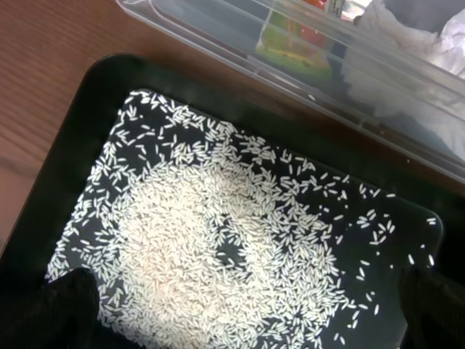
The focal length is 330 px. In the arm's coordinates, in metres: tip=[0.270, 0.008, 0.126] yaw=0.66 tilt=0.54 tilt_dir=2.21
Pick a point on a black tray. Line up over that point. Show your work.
Black tray: pixel (121, 73)
Where the gripper would land: (241, 233)
Gap right in the image ≈ -0.081 m
Gap up in the image ≈ 0.106 m
Image right, in the arm's axes = (cos(yaw), sin(yaw)) = (cos(0.66), sin(0.66)) = (0.790, 0.613)
Image up, in the arm's axes = (-sin(yaw), cos(yaw)) = (-0.613, 0.790)
Move = gap right * image right + gap up * image up = -0.081 * (0.790, 0.613) + 0.106 * (-0.613, 0.790) = (-0.129, 0.034) m
Goal = tip + move = (0.270, 0.008) + (-0.129, 0.034) = (0.141, 0.042) m
Length of the move = sqrt((-0.129)^2 + 0.034^2) = 0.133 m
Lined up before moving (within 0.02 m)? 0.133 >= 0.02, so no
